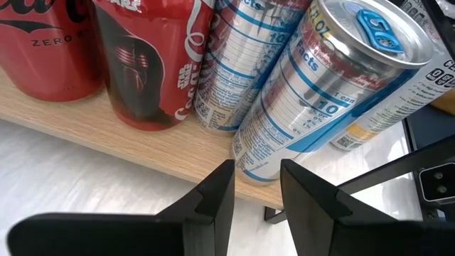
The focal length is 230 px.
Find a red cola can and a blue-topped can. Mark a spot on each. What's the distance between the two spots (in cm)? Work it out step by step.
Red cola can: pixel (50, 57), depth ≈ 14.0 cm
Blue-topped can: pixel (357, 49), depth ≈ 8.2 cm
Gap in the image plane ≈ 15.7 cm
Depth gap = 14.0 − 8.2 = 5.8 cm
Straight-line distance = √(gap in the image plane² + depth gap²) = √(15.7² + 5.8²) = 16.7 cm
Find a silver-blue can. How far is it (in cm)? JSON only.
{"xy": [253, 23], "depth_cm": 11.1}
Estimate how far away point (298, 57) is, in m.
0.102
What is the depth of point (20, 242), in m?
0.036
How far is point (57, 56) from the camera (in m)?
0.141
